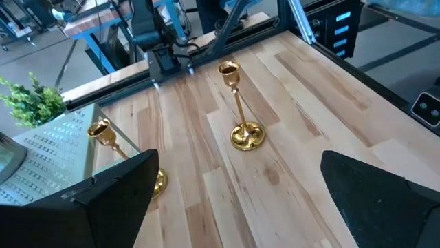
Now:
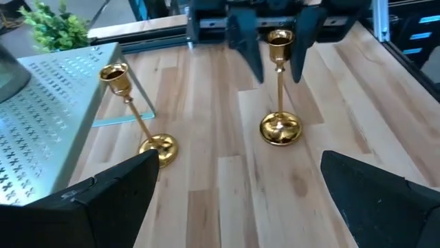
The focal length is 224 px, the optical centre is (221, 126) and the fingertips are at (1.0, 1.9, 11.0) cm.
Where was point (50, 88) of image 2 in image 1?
[48, 155]
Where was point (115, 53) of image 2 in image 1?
[95, 112]
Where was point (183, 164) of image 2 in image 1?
[175, 187]
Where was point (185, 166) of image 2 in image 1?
[177, 189]
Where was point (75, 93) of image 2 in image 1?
[71, 153]
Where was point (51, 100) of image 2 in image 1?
[52, 164]
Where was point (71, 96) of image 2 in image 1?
[69, 156]
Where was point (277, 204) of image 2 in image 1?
[258, 196]
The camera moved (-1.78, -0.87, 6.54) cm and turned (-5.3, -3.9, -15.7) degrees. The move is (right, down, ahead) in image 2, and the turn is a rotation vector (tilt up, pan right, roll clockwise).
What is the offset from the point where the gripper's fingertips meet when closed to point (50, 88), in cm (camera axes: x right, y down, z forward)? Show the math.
Match in image 1: (48, 155)
Lens distortion: small
Without the rotation = (48, 155) rotated by (5.3, 3.9, 15.7) degrees = (72, 90)
Disparity in x = 72 - 50 = 22 px
Pixels from centre = 72 - 221 = -149 px
Depth = (focal length * move right - pixels from centre * move ahead) / disparity = (224 * (-1.78) - (-149) * 6.54) / 22 = (-398.72 - (-974.46)) / 22 = 575.74 / 22 = 26.2 cm
Right of the camera ~ -20.3 cm
Down from the camera ~ -4.5 cm
From the fingertips = (right, down, depth) - fingertips = (-20.3, -4.5, 26.2) - (1.0, 1.9, 11.0) = (-21.3, -6.4, 15.2) cm
If I closed now, would that point be between the fingertips? no
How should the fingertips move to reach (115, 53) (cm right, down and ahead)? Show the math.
Match in image 1: (95, 112)
Lens distortion: small
Without the rotation = (95, 112) rotated by (5.3, 3.9, 15.7) degrees = (123, 61)
Disparity in x = 123 - 115 = 8 px, too small to triangulate
Estimated depth ~ 29.8 cm
Right of the camera ~ -14.3 cm
Down from the camera ~ -9.8 cm
From the fingertips = (right, down, depth) - fingertips = (-14.3, -9.8, 29.8) - (1.0, 1.9, 11.0) = (-15.3, -11.7, 18.8) cm
If I closed now, would that point be between the fingertips? no
